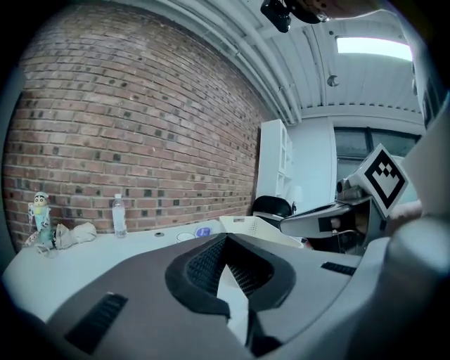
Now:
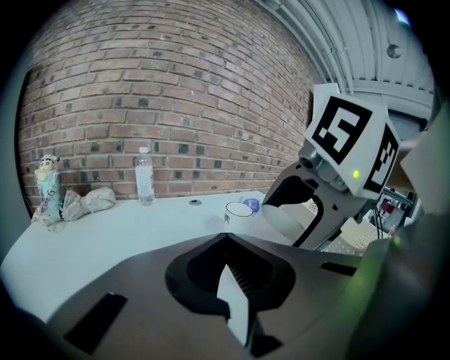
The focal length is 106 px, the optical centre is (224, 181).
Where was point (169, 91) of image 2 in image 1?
[135, 148]
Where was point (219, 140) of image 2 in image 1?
[176, 184]
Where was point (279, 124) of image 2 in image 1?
[228, 163]
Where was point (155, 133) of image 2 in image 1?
[126, 182]
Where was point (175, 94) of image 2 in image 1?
[140, 151]
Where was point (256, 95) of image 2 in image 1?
[206, 144]
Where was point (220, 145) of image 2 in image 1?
[177, 188]
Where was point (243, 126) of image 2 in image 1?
[195, 171]
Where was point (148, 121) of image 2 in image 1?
[120, 173]
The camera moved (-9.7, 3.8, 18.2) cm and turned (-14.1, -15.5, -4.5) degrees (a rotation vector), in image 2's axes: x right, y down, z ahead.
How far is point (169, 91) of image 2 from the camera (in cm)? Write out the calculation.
Match in image 1: (135, 148)
Lens distortion: too large to triangulate
Depth ~ 32.1 cm
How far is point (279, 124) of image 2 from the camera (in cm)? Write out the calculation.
Match in image 1: (228, 163)
Lens distortion: too large to triangulate
Depth ~ 67.1 cm
